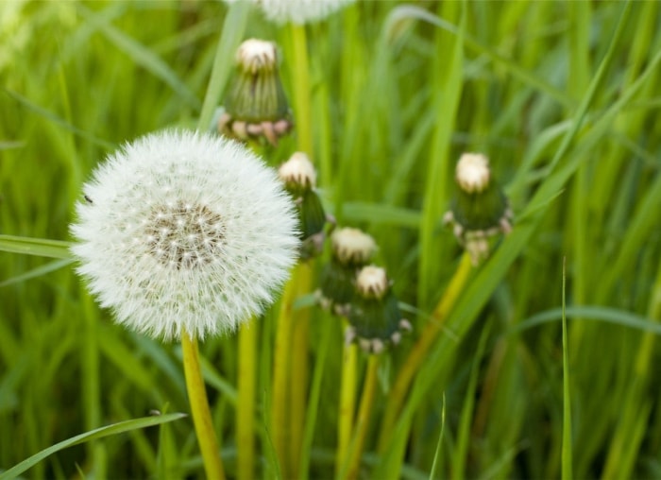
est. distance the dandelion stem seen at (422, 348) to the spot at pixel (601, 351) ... 7.8 cm
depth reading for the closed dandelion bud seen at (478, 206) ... 31.1 cm
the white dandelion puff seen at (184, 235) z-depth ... 25.2 cm
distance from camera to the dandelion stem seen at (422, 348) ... 32.7 cm
